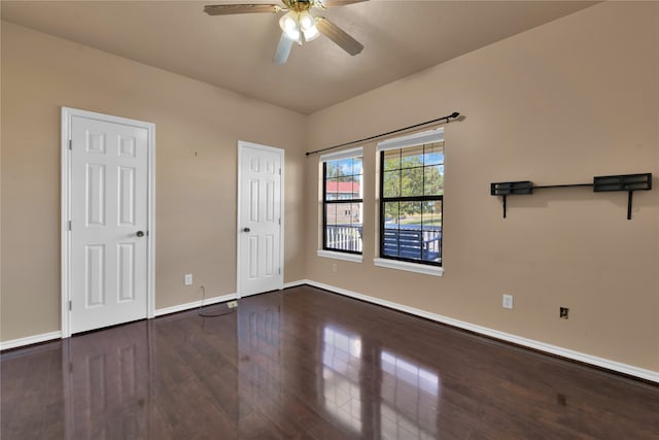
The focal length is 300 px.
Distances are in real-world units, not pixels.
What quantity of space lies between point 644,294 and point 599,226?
21.8 inches

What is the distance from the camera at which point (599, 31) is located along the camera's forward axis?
231 cm

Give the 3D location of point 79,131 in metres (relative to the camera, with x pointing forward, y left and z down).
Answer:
(2.89, 2.43, -0.86)

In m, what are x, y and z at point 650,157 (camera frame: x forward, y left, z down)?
(2.15, -2.33, -0.46)

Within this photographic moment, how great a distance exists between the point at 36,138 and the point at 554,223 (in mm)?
4678

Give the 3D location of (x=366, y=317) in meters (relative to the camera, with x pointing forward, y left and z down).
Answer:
(3.42, -0.42, 1.13)

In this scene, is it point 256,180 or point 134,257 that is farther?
point 256,180

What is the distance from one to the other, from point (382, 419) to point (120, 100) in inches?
148

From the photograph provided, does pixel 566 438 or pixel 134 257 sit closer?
pixel 566 438

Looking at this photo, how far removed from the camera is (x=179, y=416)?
5.79ft

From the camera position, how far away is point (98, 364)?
2363 millimetres

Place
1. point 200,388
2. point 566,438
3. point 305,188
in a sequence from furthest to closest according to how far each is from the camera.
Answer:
point 305,188, point 200,388, point 566,438

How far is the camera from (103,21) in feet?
8.32

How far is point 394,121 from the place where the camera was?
367cm

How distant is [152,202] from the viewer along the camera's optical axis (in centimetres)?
335

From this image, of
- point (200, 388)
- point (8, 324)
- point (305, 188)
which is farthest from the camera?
point (305, 188)

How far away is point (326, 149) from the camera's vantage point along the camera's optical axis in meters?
4.54

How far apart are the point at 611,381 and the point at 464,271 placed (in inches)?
51.3

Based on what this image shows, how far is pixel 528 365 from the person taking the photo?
239 cm

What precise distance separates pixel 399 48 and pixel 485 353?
2.95 metres

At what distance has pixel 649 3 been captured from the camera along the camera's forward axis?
6.98 feet

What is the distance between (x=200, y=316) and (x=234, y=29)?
2989 millimetres

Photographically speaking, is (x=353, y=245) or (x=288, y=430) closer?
(x=288, y=430)
